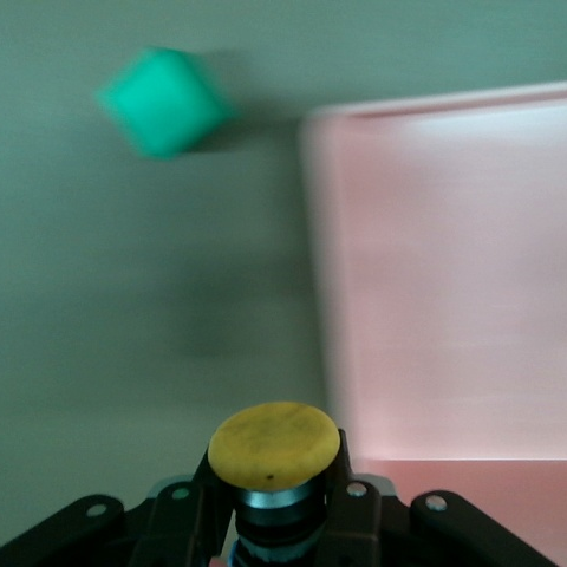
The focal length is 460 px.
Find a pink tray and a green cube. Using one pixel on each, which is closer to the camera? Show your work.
Pink tray: at (500, 241), depth ≈ 32.5 cm
Green cube: at (163, 100), depth ≈ 27.4 cm
Comparison: 27.4 < 32.5
Closer: green cube
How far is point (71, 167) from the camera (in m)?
0.35
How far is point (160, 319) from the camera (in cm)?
38.9
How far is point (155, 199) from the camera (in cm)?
34.8
